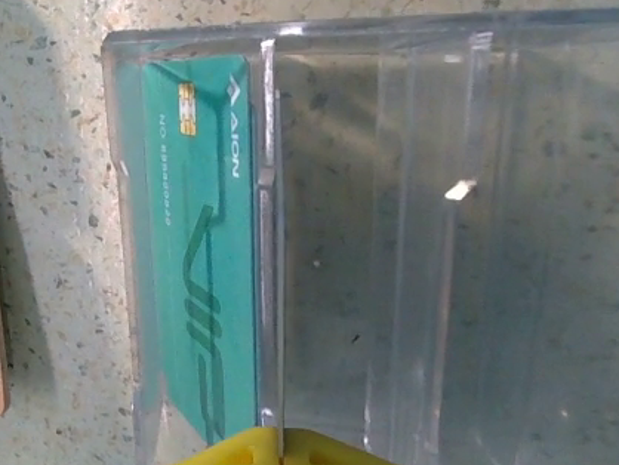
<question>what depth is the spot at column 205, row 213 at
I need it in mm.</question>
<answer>119 millimetres</answer>
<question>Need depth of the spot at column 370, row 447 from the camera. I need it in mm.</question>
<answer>166 millimetres</answer>
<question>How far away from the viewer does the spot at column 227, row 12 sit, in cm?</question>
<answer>14.4 centimetres</answer>
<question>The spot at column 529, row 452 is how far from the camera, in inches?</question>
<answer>6.2 inches</answer>
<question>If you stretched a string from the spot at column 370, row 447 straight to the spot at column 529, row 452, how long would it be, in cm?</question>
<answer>4.2 centimetres</answer>
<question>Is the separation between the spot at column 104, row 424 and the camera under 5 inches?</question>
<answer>no</answer>
